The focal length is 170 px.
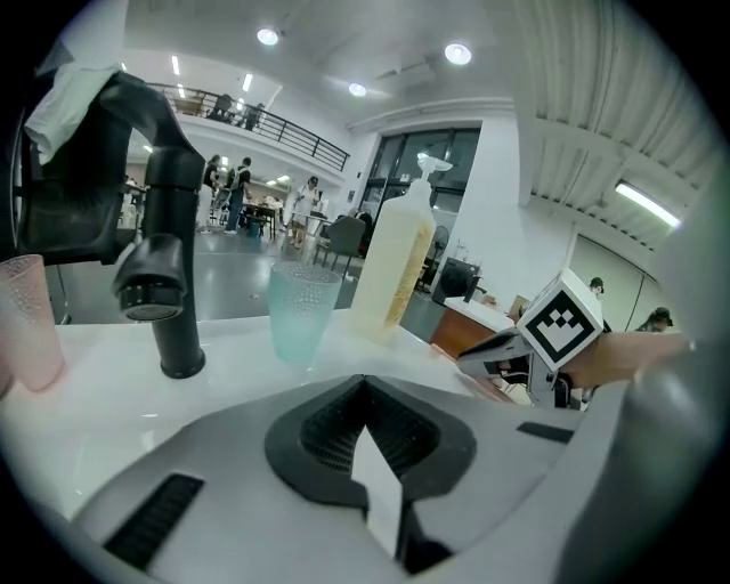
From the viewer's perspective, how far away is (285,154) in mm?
4157

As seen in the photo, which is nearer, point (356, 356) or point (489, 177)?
point (356, 356)

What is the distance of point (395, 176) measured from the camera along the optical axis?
471.0 centimetres

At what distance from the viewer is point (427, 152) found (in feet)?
12.982

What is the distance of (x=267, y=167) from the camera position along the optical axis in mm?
4083

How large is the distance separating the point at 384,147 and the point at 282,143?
3342 mm

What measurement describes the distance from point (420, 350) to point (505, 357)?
14.6 centimetres

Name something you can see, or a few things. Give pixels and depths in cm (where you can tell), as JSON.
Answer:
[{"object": "black tap", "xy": [168, 246]}, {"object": "teal cup", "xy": [302, 311], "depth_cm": 16.0}]

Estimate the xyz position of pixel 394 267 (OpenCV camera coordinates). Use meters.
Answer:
(0.046, -0.035, 0.246)

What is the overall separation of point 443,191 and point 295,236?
378.0 cm

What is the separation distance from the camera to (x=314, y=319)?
176 mm

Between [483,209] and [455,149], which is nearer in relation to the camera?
[483,209]

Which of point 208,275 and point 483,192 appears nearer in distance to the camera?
point 208,275

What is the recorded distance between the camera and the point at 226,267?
62.54 inches

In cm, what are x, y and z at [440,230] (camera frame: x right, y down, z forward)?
(185.2, -142.9, 373.6)

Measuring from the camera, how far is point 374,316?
0.886 feet

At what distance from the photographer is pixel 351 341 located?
0.251m

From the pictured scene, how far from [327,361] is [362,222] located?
1.939 metres
